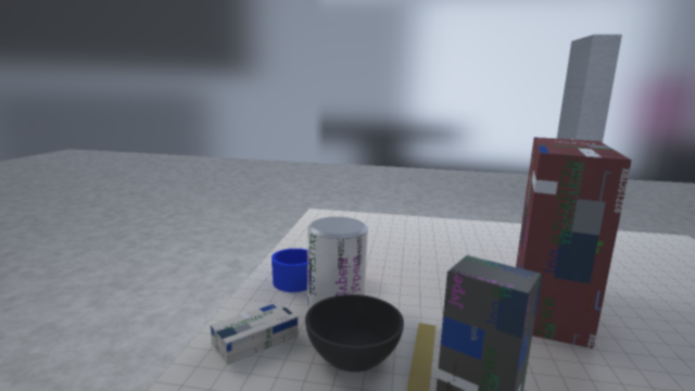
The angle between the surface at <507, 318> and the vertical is 0°.
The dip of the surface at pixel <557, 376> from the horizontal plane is 0°.
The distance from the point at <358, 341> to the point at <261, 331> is 0.105 m.
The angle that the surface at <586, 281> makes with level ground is 90°.
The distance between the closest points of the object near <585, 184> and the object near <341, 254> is 0.180 m.
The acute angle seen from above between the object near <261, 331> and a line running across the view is 39°.
